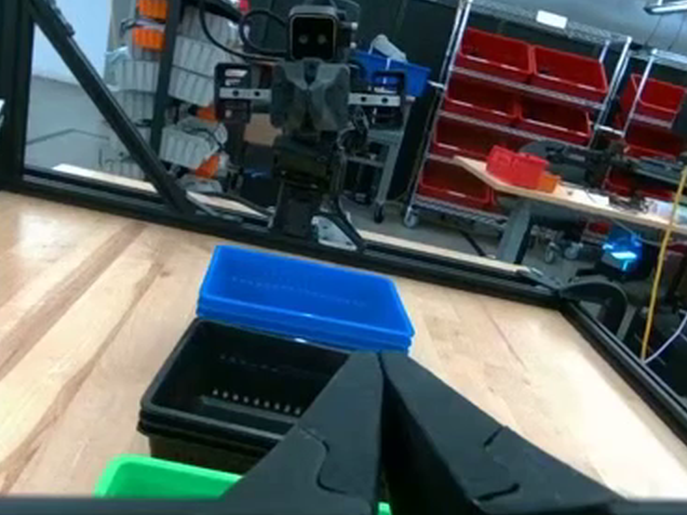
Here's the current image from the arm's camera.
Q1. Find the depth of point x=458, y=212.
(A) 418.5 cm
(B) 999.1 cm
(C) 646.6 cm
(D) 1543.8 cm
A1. (A)

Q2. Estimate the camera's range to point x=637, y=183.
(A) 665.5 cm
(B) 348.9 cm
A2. (B)

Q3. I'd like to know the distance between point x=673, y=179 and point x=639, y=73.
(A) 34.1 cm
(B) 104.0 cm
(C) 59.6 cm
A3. (B)

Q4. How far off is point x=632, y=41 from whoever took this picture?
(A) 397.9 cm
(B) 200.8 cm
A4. (A)

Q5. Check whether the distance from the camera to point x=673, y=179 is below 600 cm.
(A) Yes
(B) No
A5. (A)

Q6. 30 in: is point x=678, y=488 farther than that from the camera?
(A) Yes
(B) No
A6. (B)

